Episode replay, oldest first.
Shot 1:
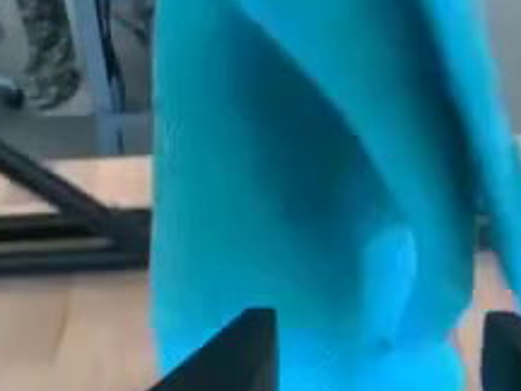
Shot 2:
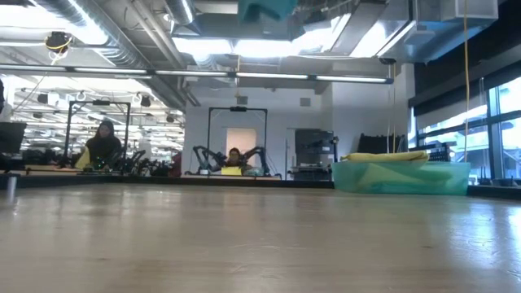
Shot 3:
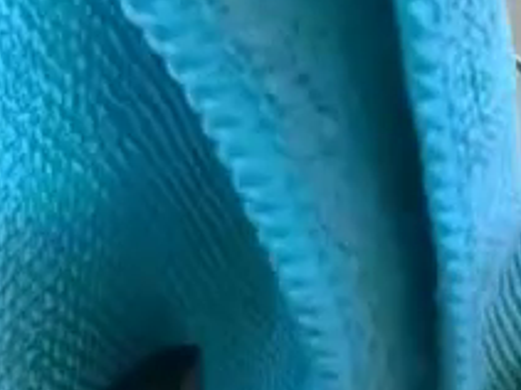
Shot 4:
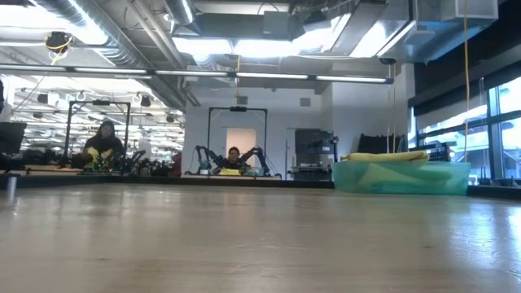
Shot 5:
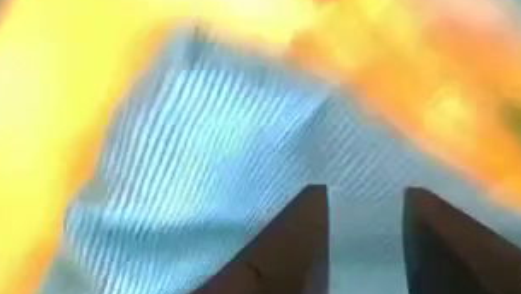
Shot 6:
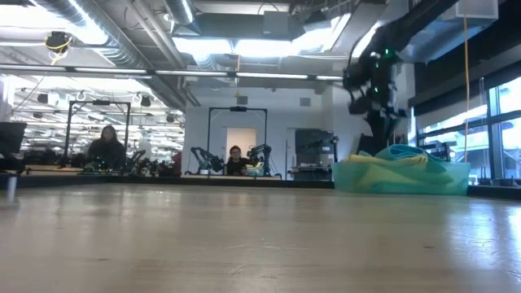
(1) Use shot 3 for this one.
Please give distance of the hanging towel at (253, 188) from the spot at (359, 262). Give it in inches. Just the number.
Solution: 0.6
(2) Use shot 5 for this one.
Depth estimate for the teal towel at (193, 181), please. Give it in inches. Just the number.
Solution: 5.6
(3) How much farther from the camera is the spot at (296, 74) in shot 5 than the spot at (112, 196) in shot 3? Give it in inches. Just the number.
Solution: 1.7
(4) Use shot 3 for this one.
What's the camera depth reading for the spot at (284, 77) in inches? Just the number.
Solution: 3.3
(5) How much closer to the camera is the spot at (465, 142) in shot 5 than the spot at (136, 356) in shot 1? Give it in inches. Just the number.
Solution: 21.2
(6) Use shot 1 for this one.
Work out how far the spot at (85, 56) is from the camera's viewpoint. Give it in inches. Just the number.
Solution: 78.7
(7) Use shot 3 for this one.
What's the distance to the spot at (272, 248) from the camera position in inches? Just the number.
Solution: 3.4
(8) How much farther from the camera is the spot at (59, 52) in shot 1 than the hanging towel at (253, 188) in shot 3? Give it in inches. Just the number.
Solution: 86.3
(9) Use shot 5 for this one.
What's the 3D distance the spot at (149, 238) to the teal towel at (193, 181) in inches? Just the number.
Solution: 0.7
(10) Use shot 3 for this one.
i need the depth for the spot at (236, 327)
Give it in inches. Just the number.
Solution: 4.0
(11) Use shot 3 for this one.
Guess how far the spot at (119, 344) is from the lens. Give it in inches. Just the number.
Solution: 4.0
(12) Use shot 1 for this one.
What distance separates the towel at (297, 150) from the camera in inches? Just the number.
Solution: 5.6
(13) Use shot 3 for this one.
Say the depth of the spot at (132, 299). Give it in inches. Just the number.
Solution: 3.9
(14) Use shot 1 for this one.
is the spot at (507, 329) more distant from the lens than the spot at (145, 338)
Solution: no
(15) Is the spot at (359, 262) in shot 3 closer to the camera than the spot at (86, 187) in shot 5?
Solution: yes
